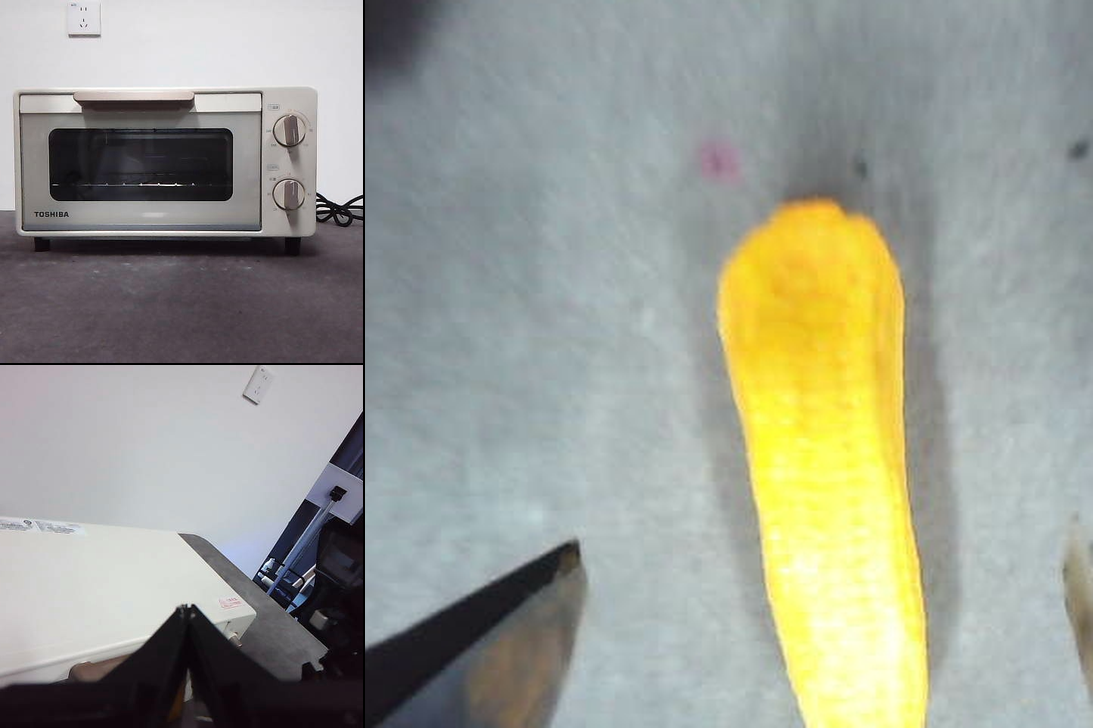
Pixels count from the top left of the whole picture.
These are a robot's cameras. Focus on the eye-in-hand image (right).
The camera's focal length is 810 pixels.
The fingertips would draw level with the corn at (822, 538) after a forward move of 3.7 centimetres.
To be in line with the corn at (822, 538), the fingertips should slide 0.2 centimetres to the left.
